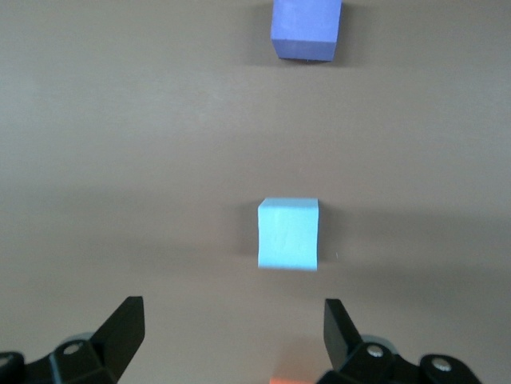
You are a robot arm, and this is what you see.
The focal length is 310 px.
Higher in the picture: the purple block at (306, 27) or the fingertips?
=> The purple block at (306, 27)
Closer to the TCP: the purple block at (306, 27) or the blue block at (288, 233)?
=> The blue block
